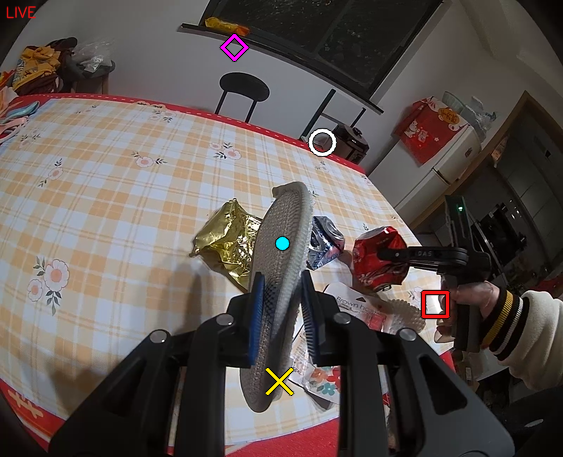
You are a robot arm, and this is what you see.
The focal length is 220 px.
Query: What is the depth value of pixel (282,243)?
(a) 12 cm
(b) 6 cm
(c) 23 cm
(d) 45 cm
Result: (a) 12 cm
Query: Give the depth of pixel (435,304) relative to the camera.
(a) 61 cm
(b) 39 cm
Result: (b) 39 cm
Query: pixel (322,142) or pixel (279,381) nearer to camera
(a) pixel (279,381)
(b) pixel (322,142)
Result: (a) pixel (279,381)
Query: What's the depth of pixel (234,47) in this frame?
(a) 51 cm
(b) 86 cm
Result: (b) 86 cm
